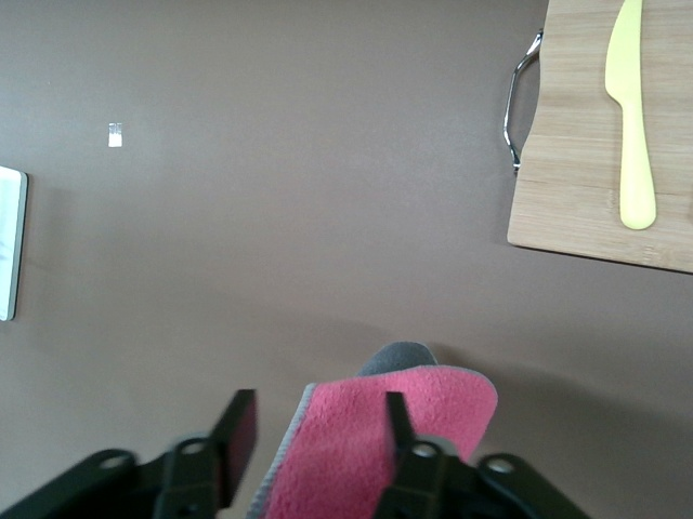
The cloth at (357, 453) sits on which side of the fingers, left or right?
Right

